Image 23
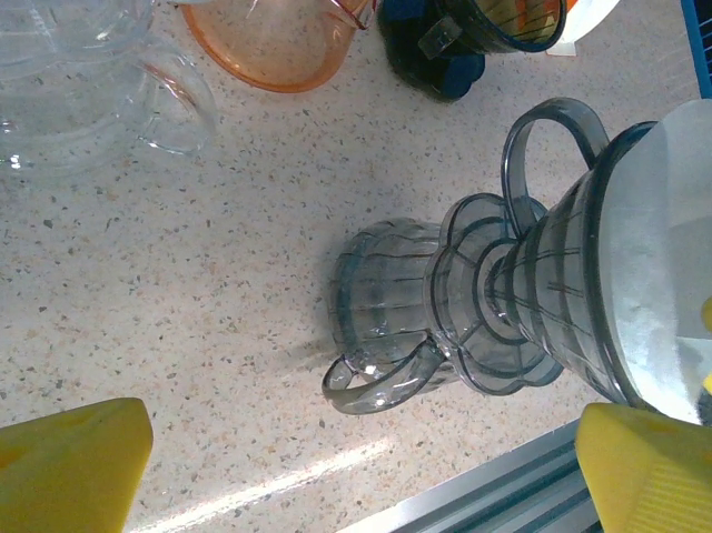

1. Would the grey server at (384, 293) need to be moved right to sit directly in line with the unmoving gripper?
No
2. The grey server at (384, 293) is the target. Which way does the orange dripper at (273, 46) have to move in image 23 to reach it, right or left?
right
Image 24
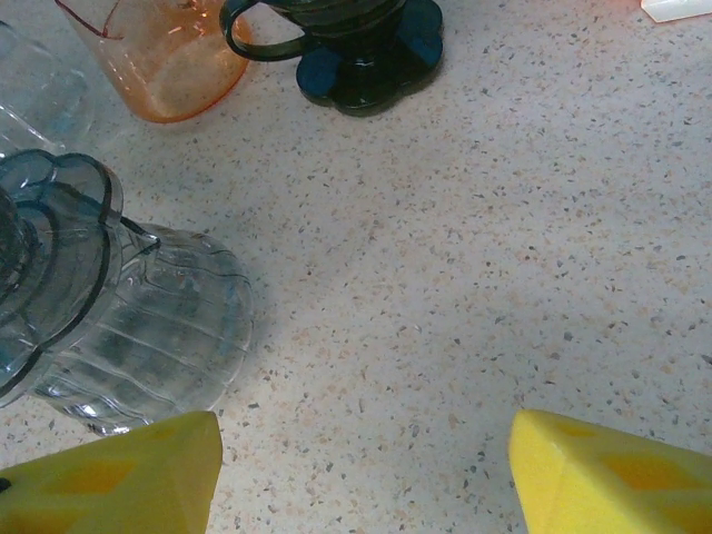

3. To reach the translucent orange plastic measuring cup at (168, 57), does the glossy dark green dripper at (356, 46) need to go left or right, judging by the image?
left
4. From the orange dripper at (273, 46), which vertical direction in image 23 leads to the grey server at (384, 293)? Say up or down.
down
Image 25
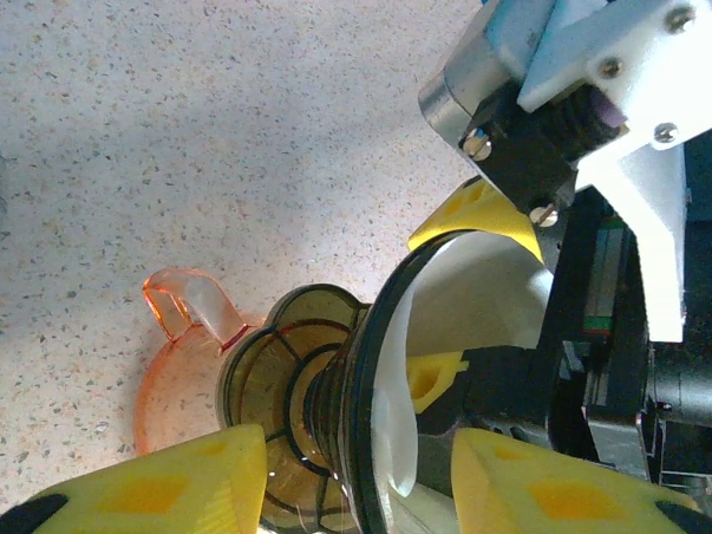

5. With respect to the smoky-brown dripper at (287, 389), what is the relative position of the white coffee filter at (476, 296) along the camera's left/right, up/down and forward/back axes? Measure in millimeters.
61 to the right / 34 up / 26 back
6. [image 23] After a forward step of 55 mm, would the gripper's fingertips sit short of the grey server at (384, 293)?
Yes
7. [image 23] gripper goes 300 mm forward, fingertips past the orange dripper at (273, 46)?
Yes
